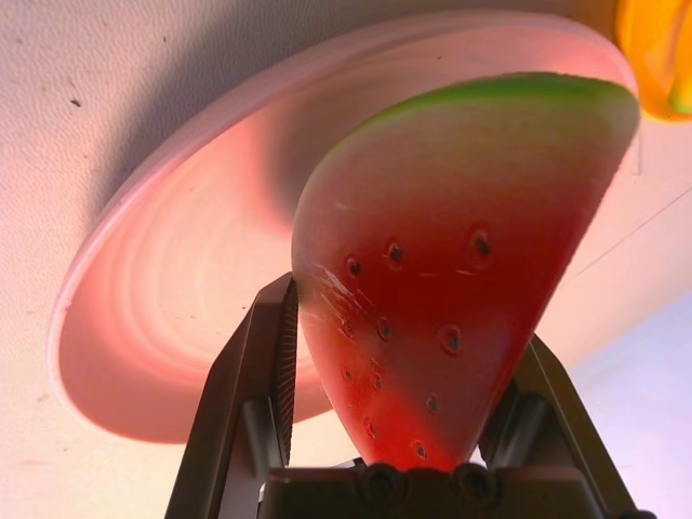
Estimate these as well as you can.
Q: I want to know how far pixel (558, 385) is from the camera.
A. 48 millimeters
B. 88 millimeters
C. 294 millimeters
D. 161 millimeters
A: B. 88 millimeters
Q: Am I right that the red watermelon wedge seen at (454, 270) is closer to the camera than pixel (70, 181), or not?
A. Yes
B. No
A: A. Yes
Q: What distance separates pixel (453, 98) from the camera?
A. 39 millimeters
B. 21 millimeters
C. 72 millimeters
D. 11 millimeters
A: C. 72 millimeters
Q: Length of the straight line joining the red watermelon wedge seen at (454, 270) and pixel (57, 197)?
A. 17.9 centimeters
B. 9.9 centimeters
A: B. 9.9 centimeters
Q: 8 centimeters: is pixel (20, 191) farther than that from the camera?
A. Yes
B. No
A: A. Yes
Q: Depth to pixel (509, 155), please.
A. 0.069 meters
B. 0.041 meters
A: A. 0.069 meters
